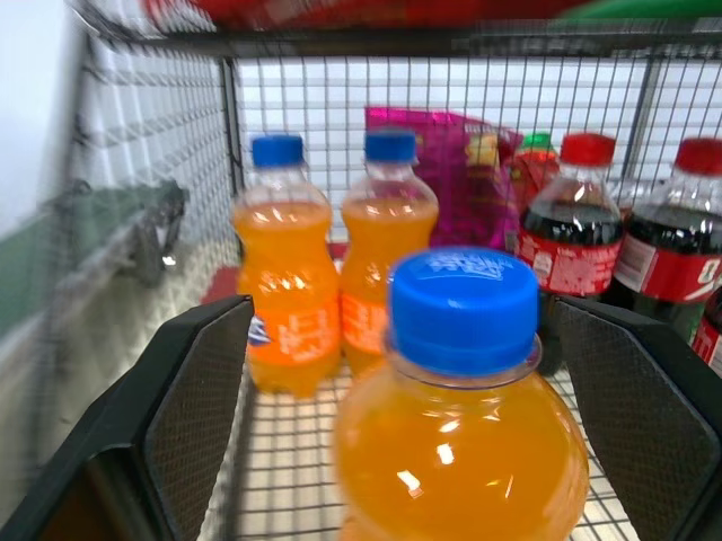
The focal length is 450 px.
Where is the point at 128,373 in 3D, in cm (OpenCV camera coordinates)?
(-3.5, 1.5, 6.6)

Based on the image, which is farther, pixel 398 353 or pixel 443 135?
pixel 443 135

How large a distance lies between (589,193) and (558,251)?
4.0 cm

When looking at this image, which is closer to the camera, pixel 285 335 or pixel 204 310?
pixel 204 310

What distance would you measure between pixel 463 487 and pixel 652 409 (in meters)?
0.045

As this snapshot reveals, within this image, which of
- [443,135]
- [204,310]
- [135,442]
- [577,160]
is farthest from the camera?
[443,135]

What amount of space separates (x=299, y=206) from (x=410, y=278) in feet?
0.614

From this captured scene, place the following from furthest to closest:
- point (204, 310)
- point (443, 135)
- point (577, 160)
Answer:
point (443, 135), point (577, 160), point (204, 310)

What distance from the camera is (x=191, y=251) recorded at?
1.629ft

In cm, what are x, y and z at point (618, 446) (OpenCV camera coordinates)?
(4.5, 3.0, 7.6)

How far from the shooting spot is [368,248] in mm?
279

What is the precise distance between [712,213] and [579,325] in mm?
242

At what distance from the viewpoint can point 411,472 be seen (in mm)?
100

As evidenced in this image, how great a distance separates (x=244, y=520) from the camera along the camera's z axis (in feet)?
0.754

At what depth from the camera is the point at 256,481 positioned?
25.0 centimetres

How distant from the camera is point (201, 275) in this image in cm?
45.9

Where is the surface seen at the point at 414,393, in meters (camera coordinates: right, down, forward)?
(0.012, 0.028, 0.102)

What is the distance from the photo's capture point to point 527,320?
0.094 m

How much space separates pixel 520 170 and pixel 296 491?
1.041ft

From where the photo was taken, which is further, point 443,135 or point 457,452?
point 443,135

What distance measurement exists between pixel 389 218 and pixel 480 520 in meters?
0.195

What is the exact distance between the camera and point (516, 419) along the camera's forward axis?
10.0 cm

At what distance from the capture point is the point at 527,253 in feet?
0.969
